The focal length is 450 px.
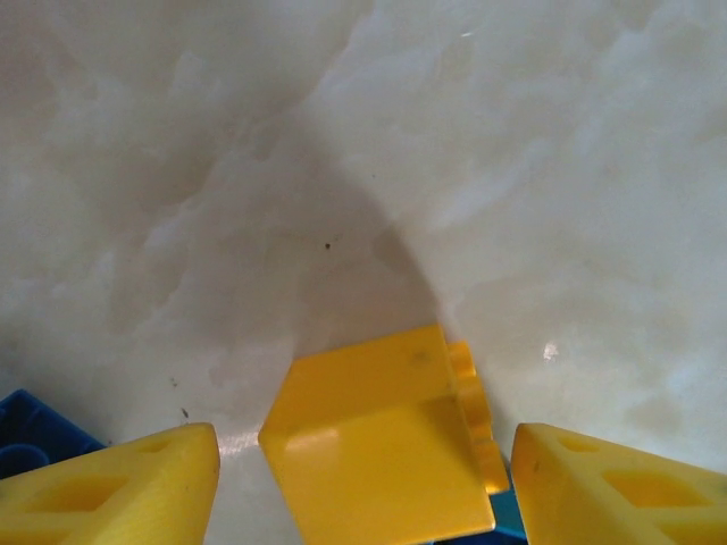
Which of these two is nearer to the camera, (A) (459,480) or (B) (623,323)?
(A) (459,480)

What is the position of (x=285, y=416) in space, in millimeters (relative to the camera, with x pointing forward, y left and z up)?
(88, 15, -27)

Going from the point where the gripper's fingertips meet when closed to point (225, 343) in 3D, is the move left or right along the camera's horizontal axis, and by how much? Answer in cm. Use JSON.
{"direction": "left", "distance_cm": 3.6}

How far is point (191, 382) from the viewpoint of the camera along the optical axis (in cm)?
11.7

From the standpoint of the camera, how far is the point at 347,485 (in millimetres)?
84

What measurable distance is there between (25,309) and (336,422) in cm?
9.0

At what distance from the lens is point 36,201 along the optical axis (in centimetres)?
10.5

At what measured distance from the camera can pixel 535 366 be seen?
11.0 centimetres

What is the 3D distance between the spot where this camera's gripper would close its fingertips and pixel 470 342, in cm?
3.6

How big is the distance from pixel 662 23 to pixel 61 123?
0.13 meters

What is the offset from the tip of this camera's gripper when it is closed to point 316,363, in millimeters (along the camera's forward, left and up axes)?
(14, 12, 15)

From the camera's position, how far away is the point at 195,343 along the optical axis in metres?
0.11

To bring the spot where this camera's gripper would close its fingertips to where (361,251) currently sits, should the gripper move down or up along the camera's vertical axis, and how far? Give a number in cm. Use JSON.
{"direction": "up", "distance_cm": 4.1}

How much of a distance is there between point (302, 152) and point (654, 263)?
0.273 ft

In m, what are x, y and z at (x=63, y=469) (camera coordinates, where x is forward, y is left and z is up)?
(0.070, 0.048, -0.030)

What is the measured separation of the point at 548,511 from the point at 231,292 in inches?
3.20

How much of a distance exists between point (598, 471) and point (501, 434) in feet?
0.15

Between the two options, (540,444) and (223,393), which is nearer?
(540,444)

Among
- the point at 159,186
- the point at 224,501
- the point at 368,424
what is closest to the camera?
the point at 368,424

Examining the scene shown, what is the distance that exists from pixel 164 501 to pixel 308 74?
0.08 meters

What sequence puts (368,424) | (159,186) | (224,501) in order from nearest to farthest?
1. (368,424)
2. (159,186)
3. (224,501)

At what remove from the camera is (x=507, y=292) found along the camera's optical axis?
0.344 ft

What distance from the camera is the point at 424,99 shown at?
94mm

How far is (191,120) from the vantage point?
0.10 metres

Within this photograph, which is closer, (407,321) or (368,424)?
(368,424)

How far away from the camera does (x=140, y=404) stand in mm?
120

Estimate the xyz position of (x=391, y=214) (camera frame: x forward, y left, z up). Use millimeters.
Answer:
(101, -6, 14)
